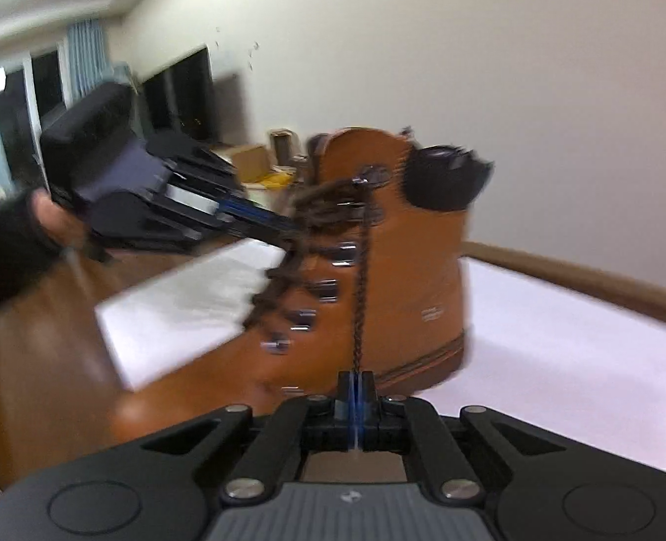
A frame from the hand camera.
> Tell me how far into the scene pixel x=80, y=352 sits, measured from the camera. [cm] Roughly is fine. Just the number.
167
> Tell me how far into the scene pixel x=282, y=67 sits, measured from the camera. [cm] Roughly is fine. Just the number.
225
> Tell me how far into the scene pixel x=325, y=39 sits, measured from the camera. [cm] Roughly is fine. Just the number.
195
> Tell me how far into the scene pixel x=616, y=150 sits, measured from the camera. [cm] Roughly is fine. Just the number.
124
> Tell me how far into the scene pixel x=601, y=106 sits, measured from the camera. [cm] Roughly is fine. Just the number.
120
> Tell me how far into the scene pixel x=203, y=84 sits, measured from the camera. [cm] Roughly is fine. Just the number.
256
